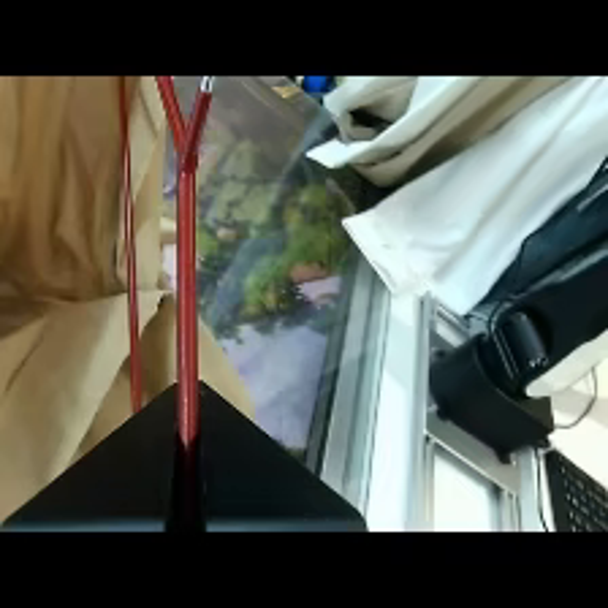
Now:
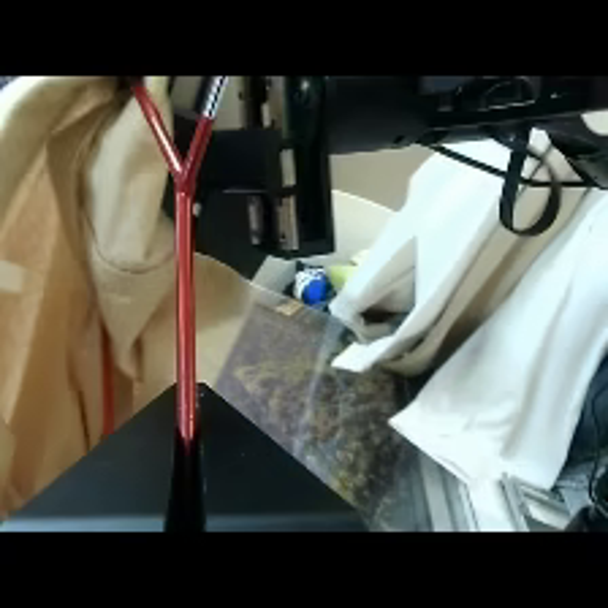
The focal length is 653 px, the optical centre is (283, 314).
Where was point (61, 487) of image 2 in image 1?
on the gripper
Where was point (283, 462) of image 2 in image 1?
on the gripper
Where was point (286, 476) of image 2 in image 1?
on the gripper
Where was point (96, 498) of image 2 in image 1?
on the gripper
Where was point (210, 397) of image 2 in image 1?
on the gripper
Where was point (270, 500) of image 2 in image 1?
on the gripper
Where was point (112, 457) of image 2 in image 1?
on the gripper
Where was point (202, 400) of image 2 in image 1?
on the gripper
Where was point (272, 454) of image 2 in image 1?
on the gripper
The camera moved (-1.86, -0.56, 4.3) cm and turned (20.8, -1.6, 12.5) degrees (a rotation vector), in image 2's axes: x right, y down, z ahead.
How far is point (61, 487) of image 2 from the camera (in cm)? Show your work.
Match in image 1: it moves with the camera, so can't triangulate
Depth by eye ~ 10.7 cm
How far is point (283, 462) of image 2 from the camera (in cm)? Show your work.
Match in image 1: it moves with the camera, so can't triangulate
Depth by eye ~ 11.7 cm
